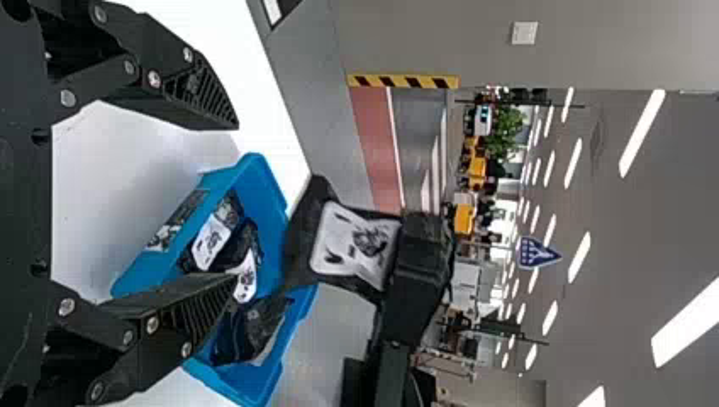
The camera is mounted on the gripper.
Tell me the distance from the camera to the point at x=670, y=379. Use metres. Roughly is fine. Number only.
3.0

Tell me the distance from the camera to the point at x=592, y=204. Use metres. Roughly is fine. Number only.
5.1

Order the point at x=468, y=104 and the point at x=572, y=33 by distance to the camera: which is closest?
point at x=572, y=33

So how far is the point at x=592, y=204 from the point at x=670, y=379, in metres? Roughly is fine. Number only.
2.6

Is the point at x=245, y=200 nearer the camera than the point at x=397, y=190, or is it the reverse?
point at x=245, y=200

